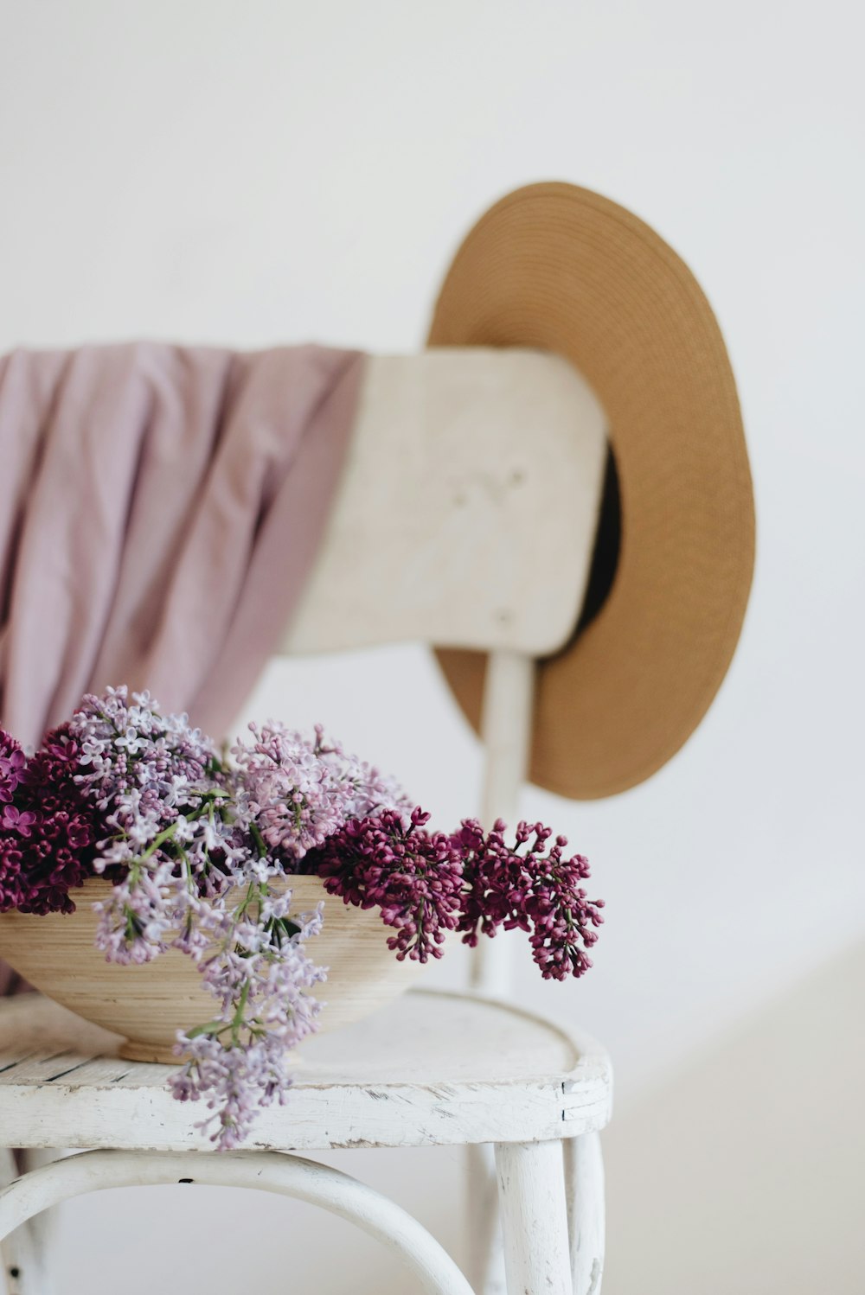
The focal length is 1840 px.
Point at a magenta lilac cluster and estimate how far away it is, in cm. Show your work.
Location: (464, 884)
Edges: (309, 856), (601, 918)
Apparent span = √((601 - 309)² + (918 - 856)²) = 299 px
True span ≈ 13.4 cm
Depth = focal length × true span / apparent span = 1840 × 13.4 / 299 = 82.5 cm
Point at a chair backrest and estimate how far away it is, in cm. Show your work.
Location: (463, 535)
Edges: (468, 348), (473, 980)
Apparent span = √((473 - 468)² + (980 - 348)²) = 632 px
True span ≈ 43.1 cm
Depth = focal length × true span / apparent span = 1840 × 43.1 / 632 = 125.5 cm
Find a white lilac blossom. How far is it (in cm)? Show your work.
Location: (202, 897)
Edges: (120, 688), (272, 1100)
Apparent span = √((272 - 120)² + (1100 - 688)²) = 439 px
True span ≈ 18.9 cm
Depth = focal length × true span / apparent span = 1840 × 18.9 / 439 = 79.2 cm
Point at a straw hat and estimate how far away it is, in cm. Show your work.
Location: (651, 480)
Edges: (584, 189), (651, 769)
Apparent span = √((651 - 584)² + (769 - 189)²) = 584 px
True span ≈ 37.6 cm
Depth = focal length × true span / apparent span = 1840 × 37.6 / 584 = 118.5 cm
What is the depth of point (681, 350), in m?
1.117
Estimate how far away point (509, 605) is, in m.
1.251
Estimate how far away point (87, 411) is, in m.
1.232
